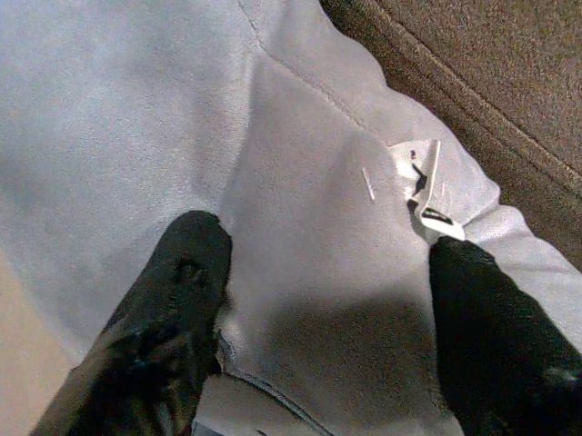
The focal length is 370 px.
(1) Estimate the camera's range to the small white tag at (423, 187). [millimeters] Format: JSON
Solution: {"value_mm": 89}
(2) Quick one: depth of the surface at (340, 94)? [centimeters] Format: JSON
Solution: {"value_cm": 9.6}
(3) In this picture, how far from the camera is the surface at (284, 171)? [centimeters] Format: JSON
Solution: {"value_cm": 9.3}
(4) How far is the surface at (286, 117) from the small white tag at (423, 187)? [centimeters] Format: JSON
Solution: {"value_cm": 3.8}
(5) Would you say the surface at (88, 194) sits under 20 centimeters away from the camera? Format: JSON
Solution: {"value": true}
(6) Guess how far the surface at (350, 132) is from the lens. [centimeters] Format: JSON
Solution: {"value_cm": 9.1}
